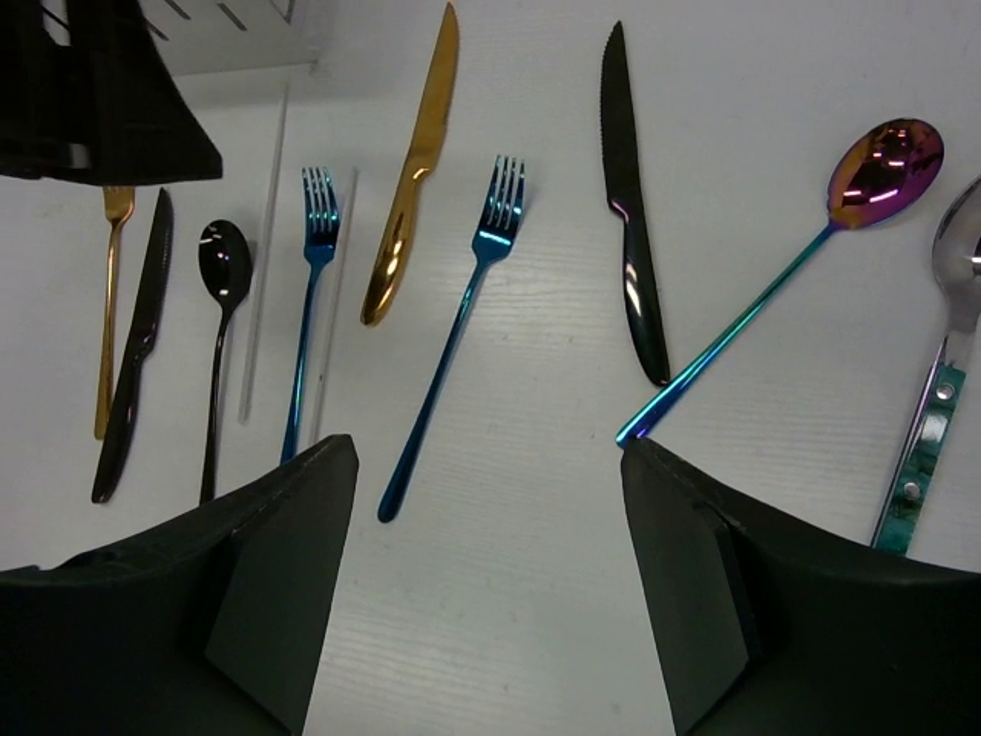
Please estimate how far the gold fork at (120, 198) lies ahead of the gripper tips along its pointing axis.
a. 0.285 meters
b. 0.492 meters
a
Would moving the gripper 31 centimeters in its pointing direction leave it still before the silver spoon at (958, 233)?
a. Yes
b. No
b
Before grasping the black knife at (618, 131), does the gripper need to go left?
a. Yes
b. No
b
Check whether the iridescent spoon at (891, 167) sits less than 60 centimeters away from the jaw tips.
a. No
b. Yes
b
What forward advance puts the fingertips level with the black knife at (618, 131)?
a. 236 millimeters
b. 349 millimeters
a
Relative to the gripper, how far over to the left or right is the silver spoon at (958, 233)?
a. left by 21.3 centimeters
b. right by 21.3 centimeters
b
